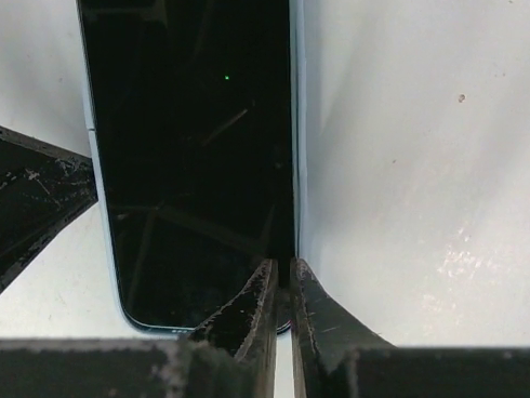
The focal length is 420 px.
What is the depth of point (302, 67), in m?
0.146
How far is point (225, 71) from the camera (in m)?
0.139
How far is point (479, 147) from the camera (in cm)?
14.7
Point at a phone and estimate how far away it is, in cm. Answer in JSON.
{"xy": [188, 43], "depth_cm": 13.8}
